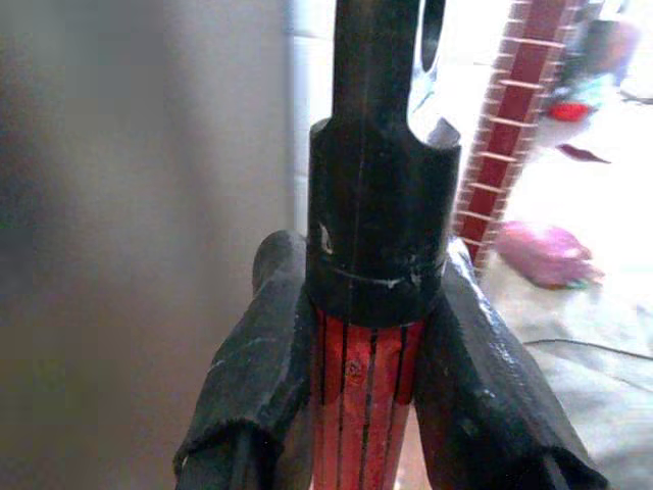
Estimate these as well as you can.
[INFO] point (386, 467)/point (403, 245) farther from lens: Point (386, 467).
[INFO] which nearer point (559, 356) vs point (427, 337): Point (427, 337).
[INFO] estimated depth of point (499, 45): 0.52 m.
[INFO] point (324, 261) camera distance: 0.07 m.
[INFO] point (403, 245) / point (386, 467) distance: 0.06 m.
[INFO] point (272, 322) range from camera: 0.07 m.
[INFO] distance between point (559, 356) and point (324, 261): 1.19 m.
